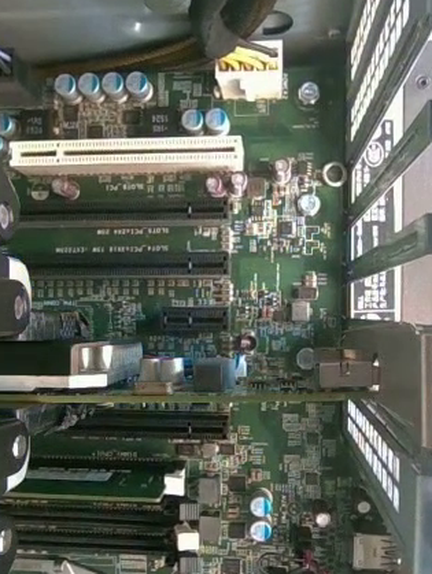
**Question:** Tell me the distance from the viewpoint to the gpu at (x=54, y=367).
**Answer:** In this image, the depth of the gpu at (x=54, y=367) is roughly 0.124 m.

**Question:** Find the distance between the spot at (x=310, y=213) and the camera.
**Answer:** The range from the camera to the spot at (x=310, y=213) is 0.207 m.

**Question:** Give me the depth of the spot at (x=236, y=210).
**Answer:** The distance from the camera to the spot at (x=236, y=210) is 0.210 m.

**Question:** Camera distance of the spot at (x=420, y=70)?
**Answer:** The camera sees the spot at (x=420, y=70) at a depth of 0.211 m.

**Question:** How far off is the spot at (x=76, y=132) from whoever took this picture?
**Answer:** In this image, the depth of the spot at (x=76, y=132) is roughly 0.218 m.

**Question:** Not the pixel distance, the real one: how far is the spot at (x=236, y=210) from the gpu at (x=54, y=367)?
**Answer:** A straight line from the spot at (x=236, y=210) to the gpu at (x=54, y=367) would be 0.109 m long.

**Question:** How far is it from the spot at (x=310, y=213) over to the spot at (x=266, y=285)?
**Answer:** Between the spot at (x=310, y=213) and the spot at (x=266, y=285), the distance is 0.032 m.

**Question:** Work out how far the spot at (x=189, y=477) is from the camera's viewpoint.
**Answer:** The camera's distance to the spot at (x=189, y=477) comes out to 0.207 m.

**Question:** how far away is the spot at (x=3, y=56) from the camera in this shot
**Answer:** The image puts the spot at (x=3, y=56) at a depth of 0.196 m.

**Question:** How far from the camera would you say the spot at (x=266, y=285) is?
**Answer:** The distance from the camera to the spot at (x=266, y=285) is 0.208 m.

